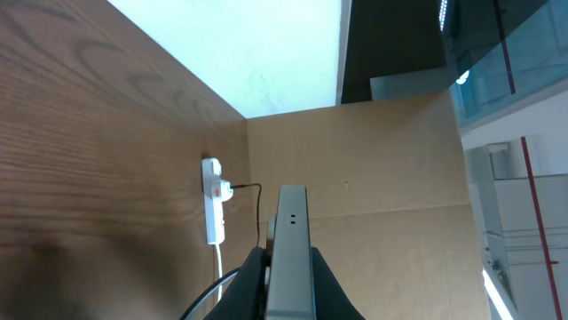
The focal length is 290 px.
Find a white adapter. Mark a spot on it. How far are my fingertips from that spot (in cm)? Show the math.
Where the fingertips would meet: pixel (283, 262), depth ≈ 9.5 cm
White adapter: pixel (217, 191), depth ≈ 67.6 cm
Ahead = object depth − fingertip depth = 67.6 − 9.5 = 58.1 cm
Right of the fingertips ≈ -16.0 cm
Down from the fingertips ≈ 3.9 cm
Distance = √(ahead² + right² + down²) = √(58.1² + (-16.0)² + 3.9²) = 60.4 cm
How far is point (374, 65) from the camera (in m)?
0.969
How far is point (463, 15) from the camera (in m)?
0.727
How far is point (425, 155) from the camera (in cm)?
100.2
